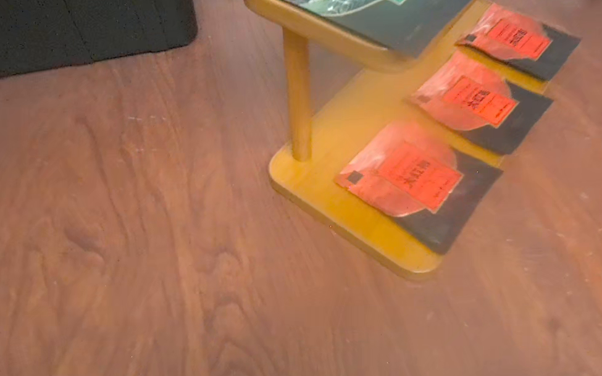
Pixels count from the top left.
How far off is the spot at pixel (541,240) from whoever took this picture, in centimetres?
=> 27.5 cm.
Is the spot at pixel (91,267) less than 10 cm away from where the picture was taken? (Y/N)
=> N.
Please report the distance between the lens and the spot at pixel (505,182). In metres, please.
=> 0.302 m.
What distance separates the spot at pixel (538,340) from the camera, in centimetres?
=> 24.0 cm.
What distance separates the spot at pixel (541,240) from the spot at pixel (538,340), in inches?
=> 2.6 in.
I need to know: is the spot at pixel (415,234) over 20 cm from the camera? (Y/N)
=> Y.
